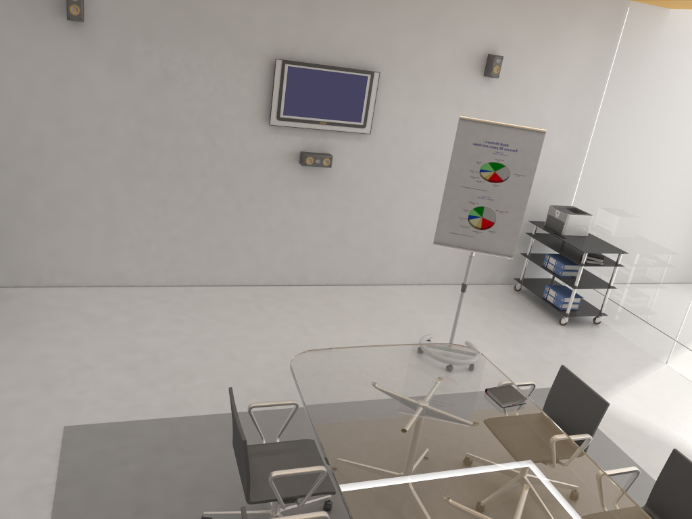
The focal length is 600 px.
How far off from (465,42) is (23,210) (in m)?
4.39

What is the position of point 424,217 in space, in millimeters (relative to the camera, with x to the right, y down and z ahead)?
(850, -452, 6523)

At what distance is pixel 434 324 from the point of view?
19.5 feet

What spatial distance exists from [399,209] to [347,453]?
3873 mm

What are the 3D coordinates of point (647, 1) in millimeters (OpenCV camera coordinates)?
(3067, -2628, 6092)

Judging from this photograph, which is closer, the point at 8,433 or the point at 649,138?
the point at 8,433

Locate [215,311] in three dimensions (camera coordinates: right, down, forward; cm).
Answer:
(-120, 48, 553)

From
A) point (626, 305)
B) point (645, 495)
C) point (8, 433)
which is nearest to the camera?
point (8, 433)

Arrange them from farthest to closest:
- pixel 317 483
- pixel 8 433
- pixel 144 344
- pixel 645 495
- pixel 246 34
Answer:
pixel 246 34
pixel 144 344
pixel 645 495
pixel 8 433
pixel 317 483

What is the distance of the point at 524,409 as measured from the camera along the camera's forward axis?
341cm

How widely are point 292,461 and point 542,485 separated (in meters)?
1.26

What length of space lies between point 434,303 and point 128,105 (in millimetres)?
3576

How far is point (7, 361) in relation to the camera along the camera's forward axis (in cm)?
435

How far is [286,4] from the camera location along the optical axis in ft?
17.2

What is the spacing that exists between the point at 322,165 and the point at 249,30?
1.37 m

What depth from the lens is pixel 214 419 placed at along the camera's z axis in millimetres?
4068

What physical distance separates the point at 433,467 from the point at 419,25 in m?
4.30

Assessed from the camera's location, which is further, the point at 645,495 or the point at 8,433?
the point at 645,495

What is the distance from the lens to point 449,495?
267cm

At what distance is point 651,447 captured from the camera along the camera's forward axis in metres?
4.52

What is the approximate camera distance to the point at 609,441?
450 cm

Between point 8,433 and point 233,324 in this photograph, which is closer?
point 8,433

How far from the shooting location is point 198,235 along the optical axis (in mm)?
5784
